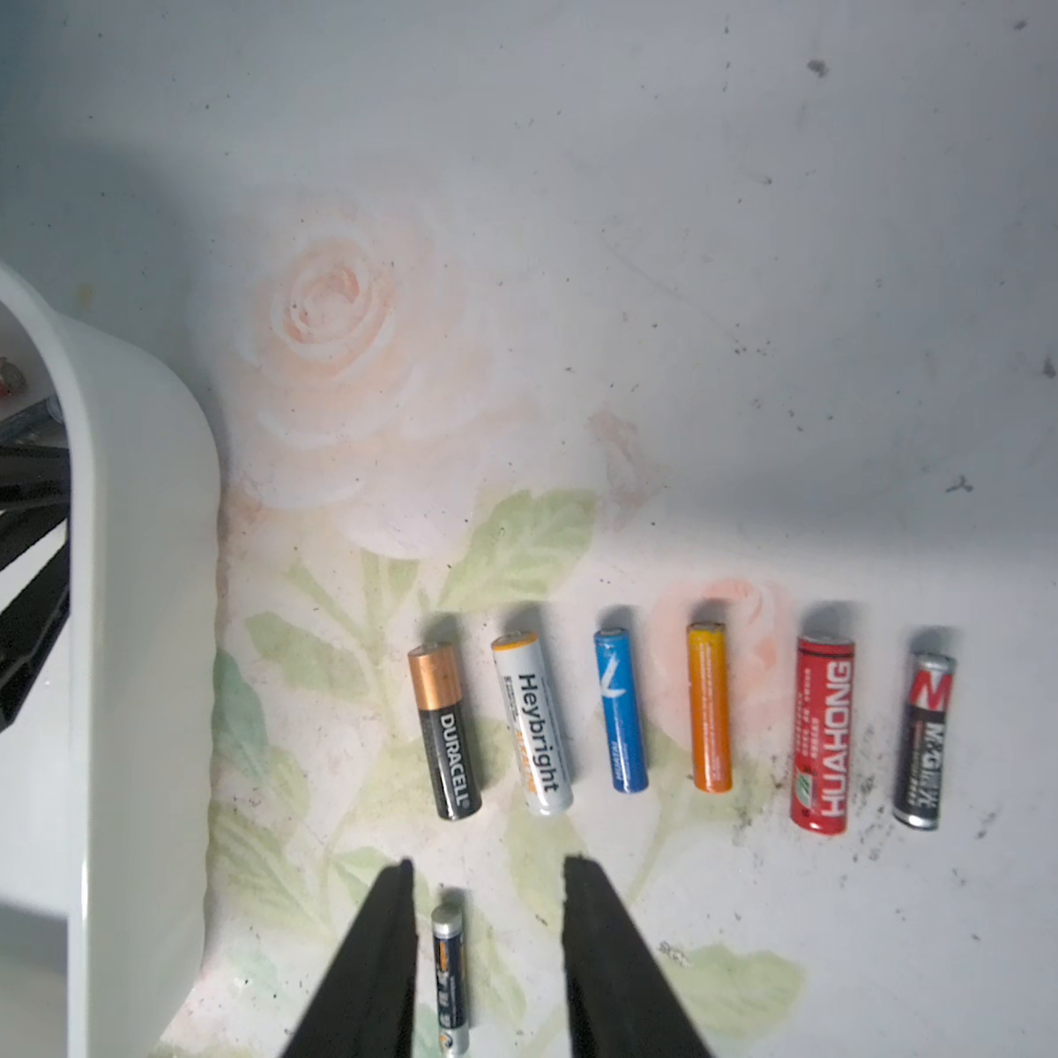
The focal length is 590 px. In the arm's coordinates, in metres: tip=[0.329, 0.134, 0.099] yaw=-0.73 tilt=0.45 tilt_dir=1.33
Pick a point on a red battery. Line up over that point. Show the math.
Red battery: at (822, 651)
Going straight down, the gripper lands at: (532, 718)
Error right in the image ~ 0.074 m
Error up in the image ~ 0.021 m
Image right, in the arm's axes = (cos(yaw), sin(yaw)) = (cos(-0.73), sin(-0.73)) = (0.745, -0.667)
Image up, in the arm's axes = (-sin(yaw), cos(yaw)) = (0.667, 0.745)
Move = error right * image right + error up * image up = 0.074 * (0.745, -0.667) + 0.021 * (0.667, 0.745) = (0.069, -0.034) m
Target = tip + move = (0.329, 0.134) + (0.069, -0.034) = (0.398, 0.100) m
Length of the move = sqrt(0.069**2 + (-0.034)**2) = 0.077 m
Lined up before moving (within 0.02 m)? 0.077 >= 0.02, so no
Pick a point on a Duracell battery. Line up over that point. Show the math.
Duracell battery: at (434, 663)
Going straight down, the gripper lands at: (532, 718)
Error right in the image ~ -0.029 m
Error up in the image ~ 0.013 m
Image right, in the arm's axes = (cos(yaw), sin(yaw)) = (cos(-0.73), sin(-0.73)) = (0.745, -0.667)
Image up, in the arm's axes = (-sin(yaw), cos(yaw)) = (0.667, 0.745)
Move = error right * image right + error up * image up = -0.029 * (0.745, -0.667) + 0.013 * (0.667, 0.745) = (-0.013, 0.029) m
Target = tip + move = (0.329, 0.134) + (-0.013, 0.029) = (0.316, 0.163) m
Length of the move = sqrt((-0.013)**2 + 0.029**2) = 0.032 m
Lined up before moving (within 0.02 m)? 0.032 >= 0.02, so no
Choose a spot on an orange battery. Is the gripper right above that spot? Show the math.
Orange battery: at (710, 696)
Going straight down, the gripper lands at: (532, 718)
Error right in the image ~ 0.048 m
Error up in the image ~ 0.008 m
Image right, in the arm's axes = (cos(yaw), sin(yaw)) = (cos(-0.73), sin(-0.73)) = (0.745, -0.667)
Image up, in the arm's axes = (-sin(yaw), cos(yaw)) = (0.667, 0.745)
Move = error right * image right + error up * image up = 0.048 * (0.745, -0.667) + 0.008 * (0.667, 0.745) = (0.041, -0.026) m
Target = tip + move = (0.329, 0.134) + (0.041, -0.026) = (0.370, 0.108) m
Length of the move = sqrt(0.041**2 + (-0.026)**2) = 0.049 m
Lined up (within 0.02 m)? 0.049 >= 0.02, so no
